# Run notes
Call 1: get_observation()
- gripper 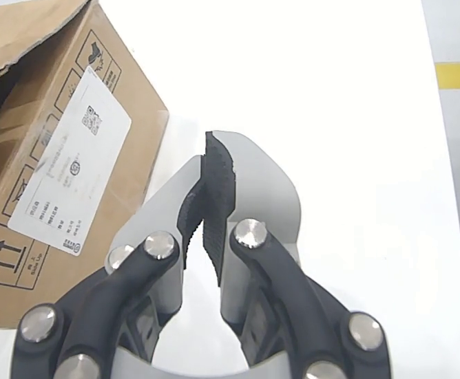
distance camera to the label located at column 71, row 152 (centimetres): 23
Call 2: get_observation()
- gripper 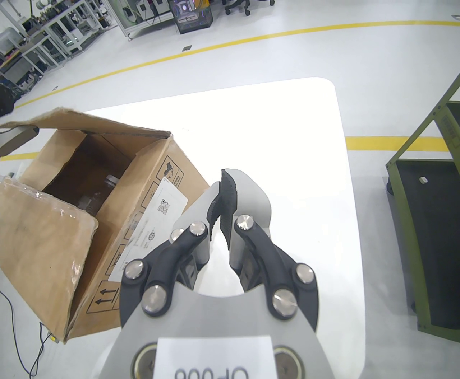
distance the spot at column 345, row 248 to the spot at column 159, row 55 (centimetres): 280
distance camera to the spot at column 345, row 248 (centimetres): 25
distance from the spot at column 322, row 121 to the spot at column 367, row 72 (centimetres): 135
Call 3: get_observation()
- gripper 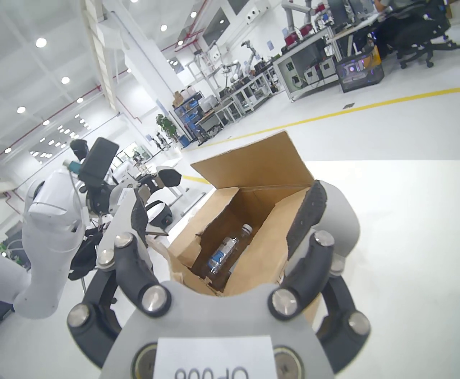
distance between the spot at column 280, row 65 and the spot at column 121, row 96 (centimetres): 665
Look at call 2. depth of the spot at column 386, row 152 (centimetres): 89
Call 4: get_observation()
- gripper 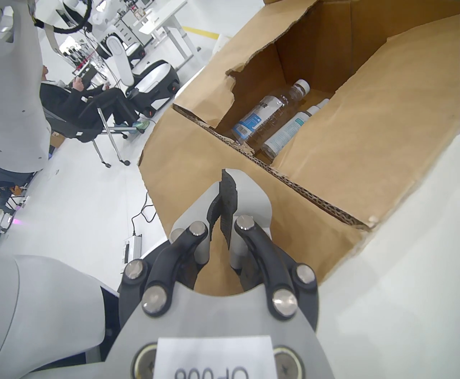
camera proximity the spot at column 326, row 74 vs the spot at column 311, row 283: spot at column 311, row 283
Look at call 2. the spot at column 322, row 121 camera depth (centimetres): 36
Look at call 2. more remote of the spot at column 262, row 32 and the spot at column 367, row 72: spot at column 262, row 32
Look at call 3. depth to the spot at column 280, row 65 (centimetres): 322
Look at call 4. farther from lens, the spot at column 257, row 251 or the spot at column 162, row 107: spot at column 162, row 107
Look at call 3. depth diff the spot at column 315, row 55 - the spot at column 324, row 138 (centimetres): 115
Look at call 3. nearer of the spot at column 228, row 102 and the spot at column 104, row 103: spot at column 228, row 102
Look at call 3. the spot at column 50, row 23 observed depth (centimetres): 417
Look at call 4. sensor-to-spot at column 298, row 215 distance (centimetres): 12
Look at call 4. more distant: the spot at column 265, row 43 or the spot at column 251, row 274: spot at column 265, row 43
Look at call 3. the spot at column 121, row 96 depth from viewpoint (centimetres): 694
